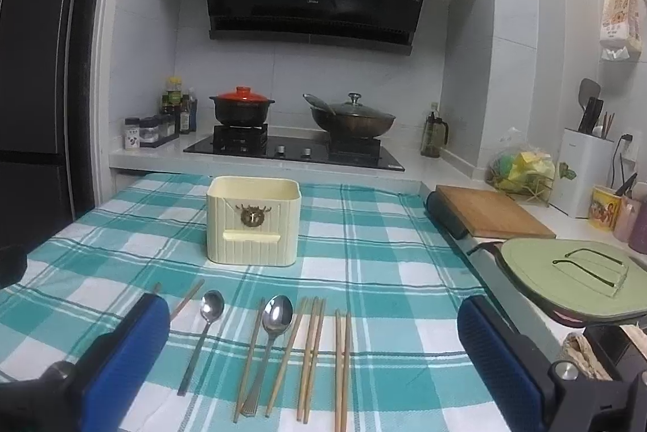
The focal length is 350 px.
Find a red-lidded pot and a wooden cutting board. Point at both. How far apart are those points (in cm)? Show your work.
Red-lidded pot: at (240, 107), depth ≈ 120.4 cm
Wooden cutting board: at (487, 212), depth ≈ 71.9 cm
Offset across the image ≈ 73.8 cm
Depth offset = 120.4 − 71.9 = 48.5 cm
Straight-line distance = √(offset across the image² + depth offset²) = √(73.8² + 48.5²) = 88.3 cm
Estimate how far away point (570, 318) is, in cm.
35.8
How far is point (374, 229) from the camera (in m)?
0.786
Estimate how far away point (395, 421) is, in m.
0.297
